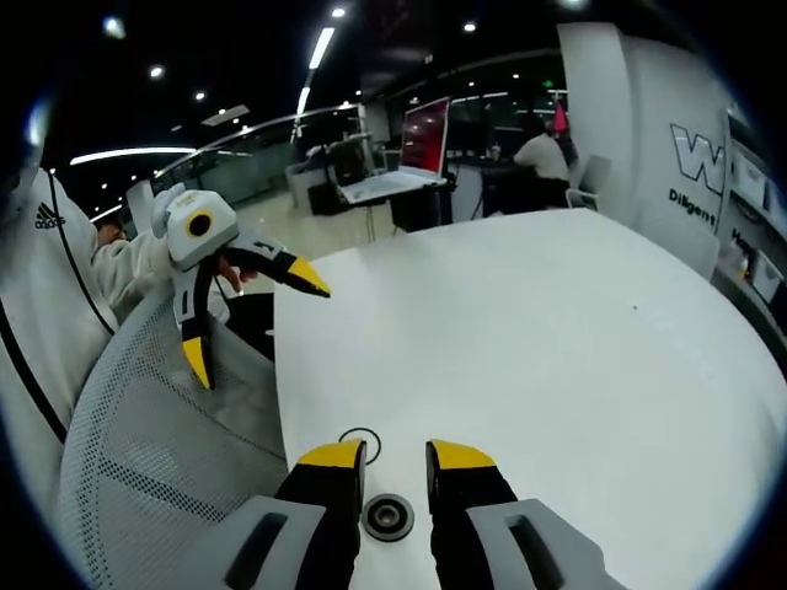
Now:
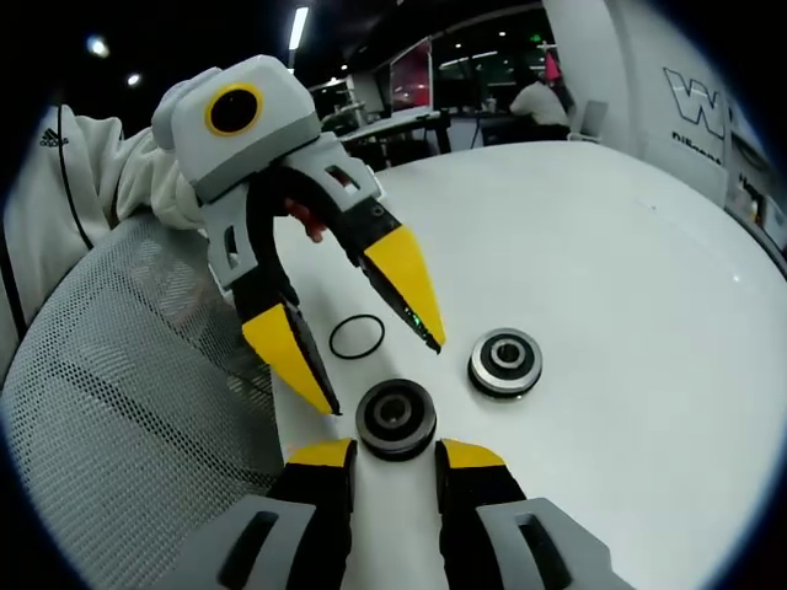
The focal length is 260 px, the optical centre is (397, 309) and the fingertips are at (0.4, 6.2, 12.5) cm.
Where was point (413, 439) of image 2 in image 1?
[400, 532]
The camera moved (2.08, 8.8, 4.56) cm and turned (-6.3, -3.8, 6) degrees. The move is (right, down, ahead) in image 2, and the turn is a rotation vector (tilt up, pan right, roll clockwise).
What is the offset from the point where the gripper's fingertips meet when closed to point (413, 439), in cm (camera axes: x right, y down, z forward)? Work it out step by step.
Same point in image 1: (400, 532)
Lens distortion: too large to triangulate
Depth by eye ≈ 11.2 cm
Right of the camera ≈ 0.7 cm
Down from the camera ≈ 6.1 cm
From the fingertips = (right, down, depth) - fingertips = (0.7, 6.1, 11.2) - (0.4, 6.2, 12.5) = (0.3, -0.1, -1.3) cm
Would closing now pinch that exact spot? yes
